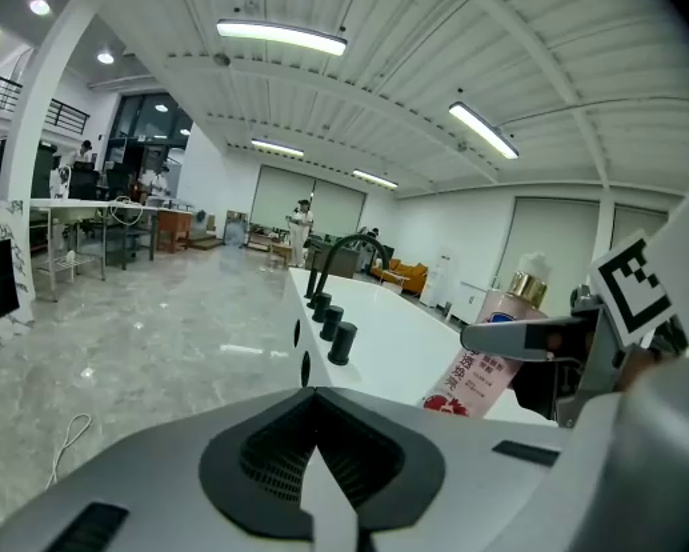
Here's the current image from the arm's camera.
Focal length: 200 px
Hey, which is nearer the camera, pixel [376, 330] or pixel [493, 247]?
Pixel [376, 330].
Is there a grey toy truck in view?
No.
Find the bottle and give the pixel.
[479, 372]
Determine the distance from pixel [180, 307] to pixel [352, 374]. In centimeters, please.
172.4 centimetres.
